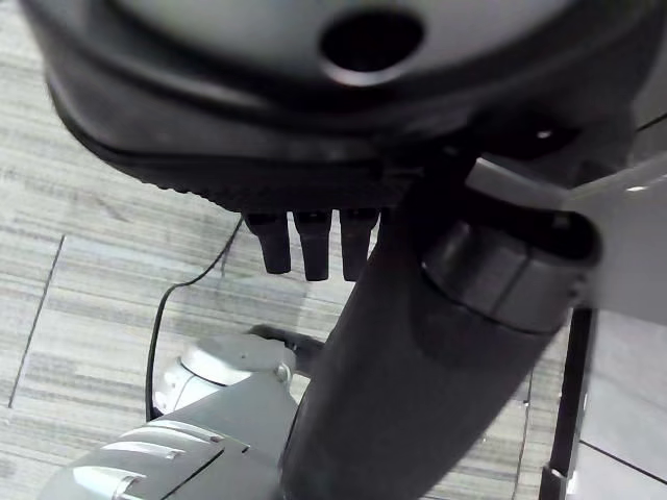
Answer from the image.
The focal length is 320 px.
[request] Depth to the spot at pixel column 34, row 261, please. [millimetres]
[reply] 582 mm
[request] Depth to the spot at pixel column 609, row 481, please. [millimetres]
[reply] 587 mm
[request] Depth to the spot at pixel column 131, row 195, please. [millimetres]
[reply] 612 mm
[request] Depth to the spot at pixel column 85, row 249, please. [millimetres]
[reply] 597 mm
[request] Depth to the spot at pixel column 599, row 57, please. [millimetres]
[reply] 41 mm
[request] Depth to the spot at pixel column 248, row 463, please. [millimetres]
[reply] 180 mm
